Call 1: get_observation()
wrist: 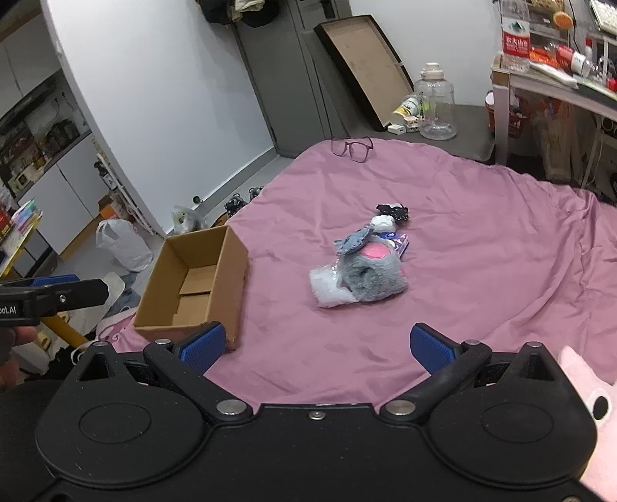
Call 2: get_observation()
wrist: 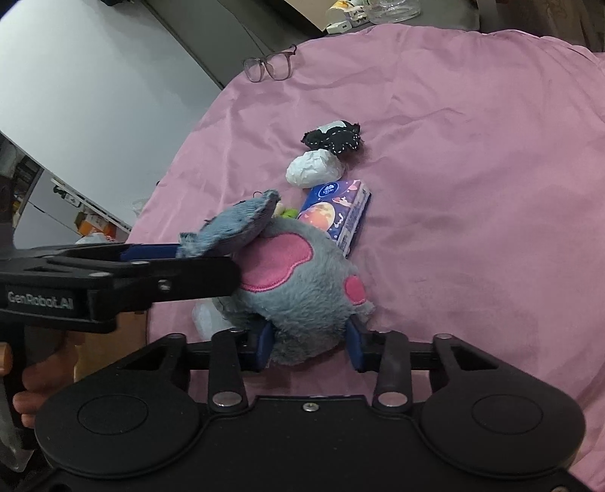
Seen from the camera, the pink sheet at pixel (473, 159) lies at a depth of 18.4 cm.
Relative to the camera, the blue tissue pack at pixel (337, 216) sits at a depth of 20.0 cm.
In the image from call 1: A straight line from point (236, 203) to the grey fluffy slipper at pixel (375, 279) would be 111.2 cm long.
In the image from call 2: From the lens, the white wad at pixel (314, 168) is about 22.5 cm away.
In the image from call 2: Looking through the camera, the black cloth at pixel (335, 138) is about 23.6 cm away.
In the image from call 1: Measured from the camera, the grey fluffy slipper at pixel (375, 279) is 37.5 cm away.
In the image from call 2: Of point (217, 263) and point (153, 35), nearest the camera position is point (217, 263).
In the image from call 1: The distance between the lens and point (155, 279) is 46.4 cm.
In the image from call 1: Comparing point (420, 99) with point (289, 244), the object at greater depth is point (420, 99).
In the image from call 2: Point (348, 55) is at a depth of 33.0 cm.
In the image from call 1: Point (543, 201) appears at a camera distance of 43.0 cm.
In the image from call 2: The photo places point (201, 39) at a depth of 104.1 cm.
